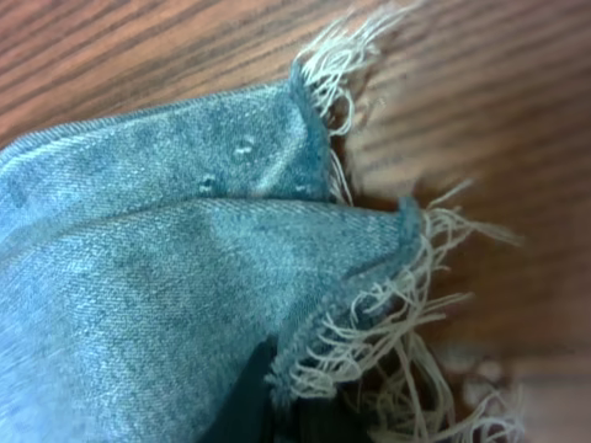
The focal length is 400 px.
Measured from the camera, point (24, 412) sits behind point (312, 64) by three centimetres.
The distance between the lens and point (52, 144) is ten centimetres.
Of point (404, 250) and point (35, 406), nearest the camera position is point (404, 250).
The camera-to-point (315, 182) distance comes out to nine centimetres.
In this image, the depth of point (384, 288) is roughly nine centimetres.
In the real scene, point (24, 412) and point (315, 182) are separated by eleven centimetres, point to point.
